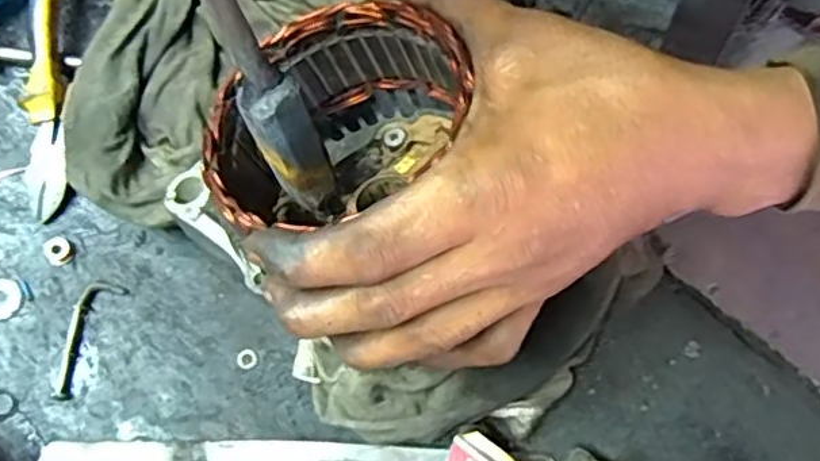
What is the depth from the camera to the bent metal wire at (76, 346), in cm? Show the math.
Edge pixels: (115, 285), (53, 398)
Physical size across the view ≈ 6.4 cm
Size in the image = √((115 − 53)² + (398 − 285)²) = 129 px
Focal length ≈ 760 px
Distance = focal length × physical size / size in the image = 760 × 6.4 / 129 = 37.7 cm
